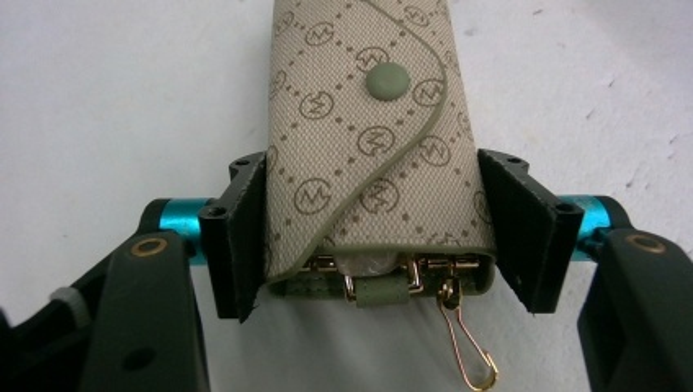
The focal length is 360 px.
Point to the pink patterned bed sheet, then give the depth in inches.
No pink patterned bed sheet in view, so I can't say.
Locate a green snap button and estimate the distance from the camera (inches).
(x=388, y=80), 3 in
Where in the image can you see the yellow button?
I'd need a view that shows the yellow button, and this one doesn't.
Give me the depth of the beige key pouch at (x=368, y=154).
Roughly 3 in.
